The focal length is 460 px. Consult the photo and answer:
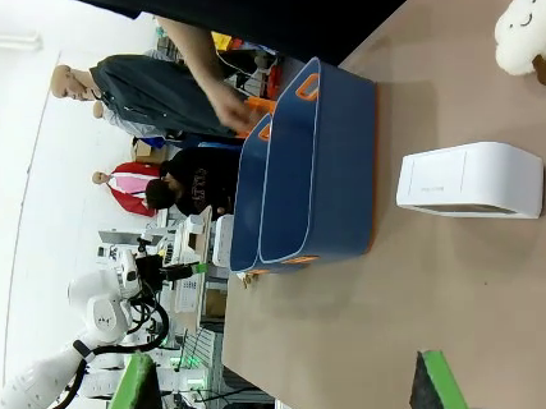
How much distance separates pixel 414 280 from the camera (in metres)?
0.495

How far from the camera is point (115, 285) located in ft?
3.362

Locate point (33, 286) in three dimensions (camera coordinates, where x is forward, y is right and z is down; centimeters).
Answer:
(486.2, -280.6, 92.8)

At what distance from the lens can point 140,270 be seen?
3.472ft

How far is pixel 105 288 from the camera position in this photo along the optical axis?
1.013 meters

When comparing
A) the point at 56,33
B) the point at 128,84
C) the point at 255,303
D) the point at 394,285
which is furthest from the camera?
the point at 56,33

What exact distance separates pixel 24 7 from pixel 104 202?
2.598 metres

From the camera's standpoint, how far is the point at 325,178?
1.907ft

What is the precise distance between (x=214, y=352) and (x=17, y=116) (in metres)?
4.109

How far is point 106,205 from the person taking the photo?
553.1cm

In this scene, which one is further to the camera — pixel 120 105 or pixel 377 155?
pixel 120 105

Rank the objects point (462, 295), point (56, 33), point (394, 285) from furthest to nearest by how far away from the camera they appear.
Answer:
point (56, 33) > point (394, 285) > point (462, 295)

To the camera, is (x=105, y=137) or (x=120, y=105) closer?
(x=120, y=105)

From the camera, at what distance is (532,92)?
0.361 m

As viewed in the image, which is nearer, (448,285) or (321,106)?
(448,285)

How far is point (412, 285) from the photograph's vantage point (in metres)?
0.496

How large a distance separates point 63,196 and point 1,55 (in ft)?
6.319

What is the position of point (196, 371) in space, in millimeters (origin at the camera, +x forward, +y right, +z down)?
(2294, -404, 871)

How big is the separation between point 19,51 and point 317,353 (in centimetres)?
557.8

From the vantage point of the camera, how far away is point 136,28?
4.876 metres

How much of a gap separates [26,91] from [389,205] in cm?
541.6

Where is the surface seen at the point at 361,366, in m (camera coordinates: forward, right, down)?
(0.568, 0.115, 0.209)

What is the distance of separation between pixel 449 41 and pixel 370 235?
0.270 meters
